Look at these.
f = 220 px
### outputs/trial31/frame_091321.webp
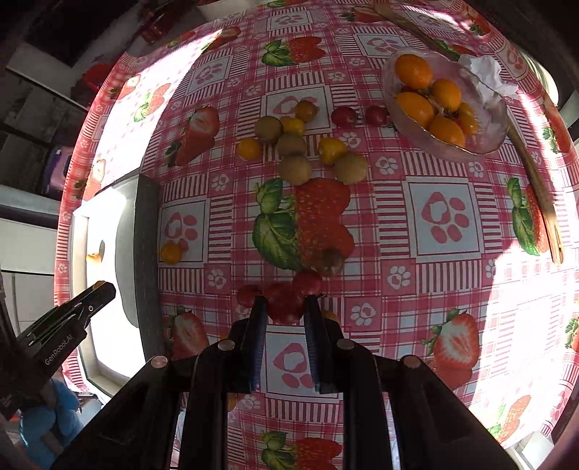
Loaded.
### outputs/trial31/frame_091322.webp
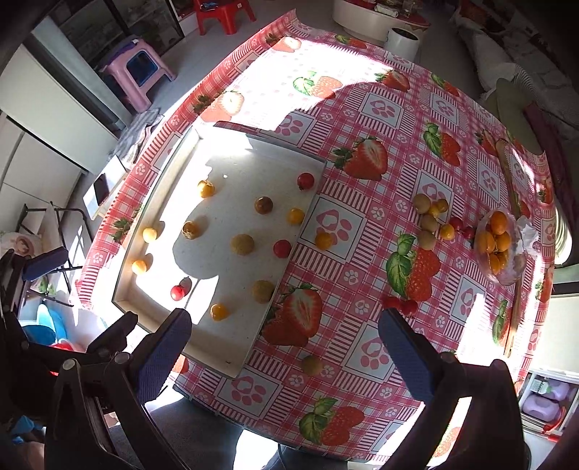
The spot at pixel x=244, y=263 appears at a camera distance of 11 inches.
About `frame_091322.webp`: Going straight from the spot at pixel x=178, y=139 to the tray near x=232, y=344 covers 12 inches.
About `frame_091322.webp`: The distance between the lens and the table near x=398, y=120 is 12 inches.
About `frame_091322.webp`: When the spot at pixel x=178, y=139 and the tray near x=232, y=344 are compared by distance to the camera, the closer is the tray near x=232, y=344.
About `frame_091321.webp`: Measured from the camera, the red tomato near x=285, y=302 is 5 inches away.
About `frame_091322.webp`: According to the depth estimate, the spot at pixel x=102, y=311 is 10 inches from the camera.
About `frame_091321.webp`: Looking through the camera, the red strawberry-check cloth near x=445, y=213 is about 6 inches away.
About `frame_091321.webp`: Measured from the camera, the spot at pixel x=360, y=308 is 6 inches away.
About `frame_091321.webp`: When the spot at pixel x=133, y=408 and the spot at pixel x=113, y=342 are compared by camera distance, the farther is the spot at pixel x=113, y=342.
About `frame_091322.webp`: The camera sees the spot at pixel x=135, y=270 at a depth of 10 inches.
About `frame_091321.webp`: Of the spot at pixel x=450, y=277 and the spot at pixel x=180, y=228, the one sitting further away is the spot at pixel x=180, y=228.
